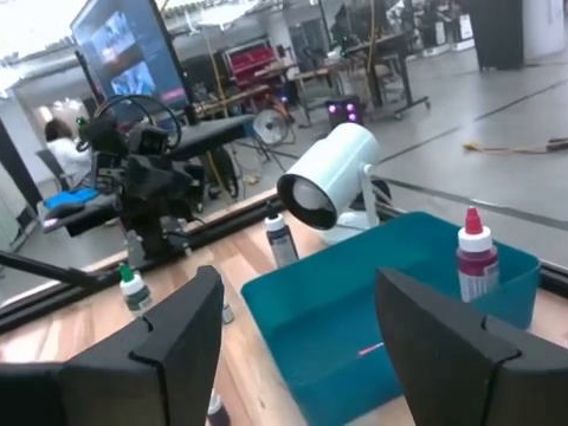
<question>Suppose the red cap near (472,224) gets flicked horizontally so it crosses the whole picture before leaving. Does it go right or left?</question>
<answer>left</answer>
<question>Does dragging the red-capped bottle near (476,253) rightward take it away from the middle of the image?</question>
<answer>yes</answer>
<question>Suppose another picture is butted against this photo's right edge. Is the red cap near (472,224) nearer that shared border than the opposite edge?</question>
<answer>yes</answer>
